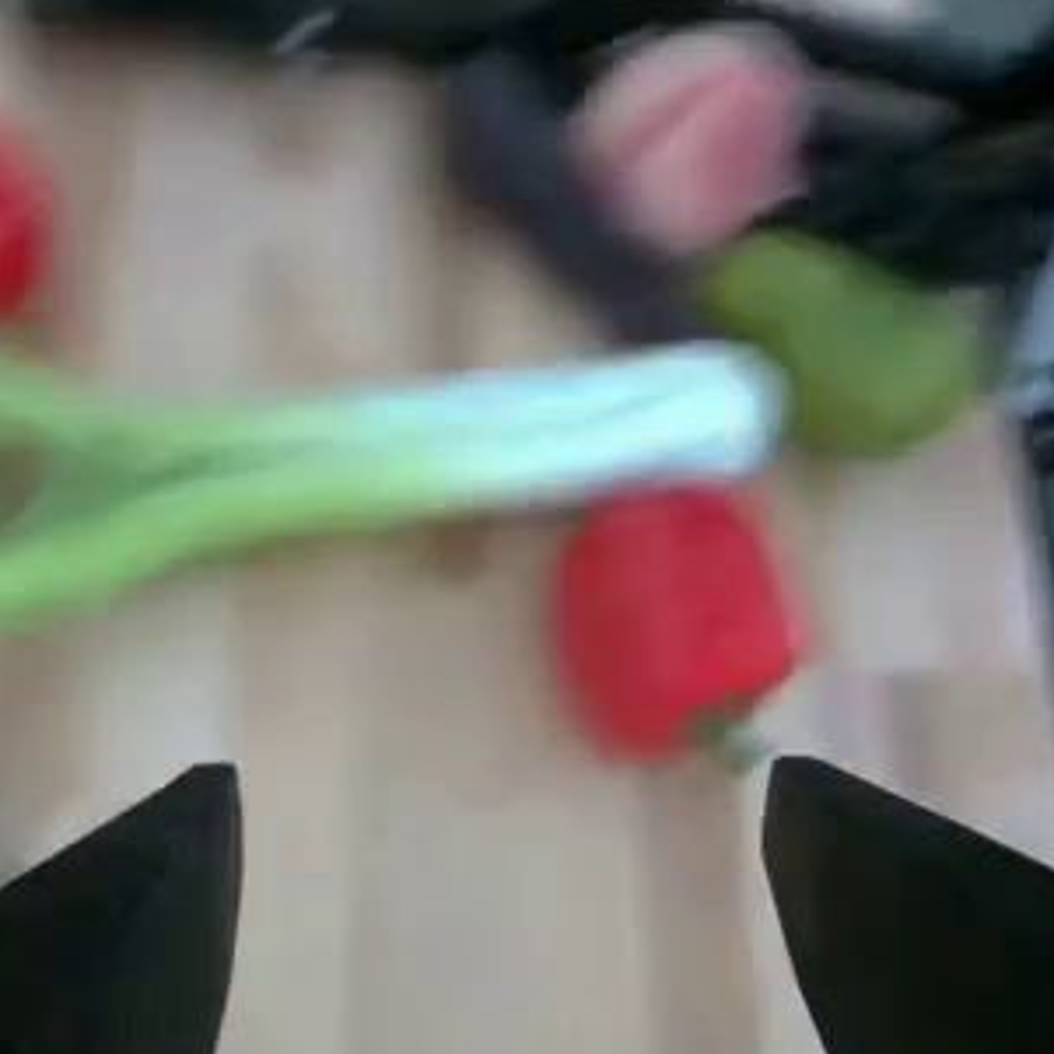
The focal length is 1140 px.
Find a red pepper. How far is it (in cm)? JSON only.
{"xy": [674, 621], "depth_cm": 32.7}
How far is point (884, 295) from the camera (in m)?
0.408
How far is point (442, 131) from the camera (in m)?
0.422
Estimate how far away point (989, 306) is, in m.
0.491
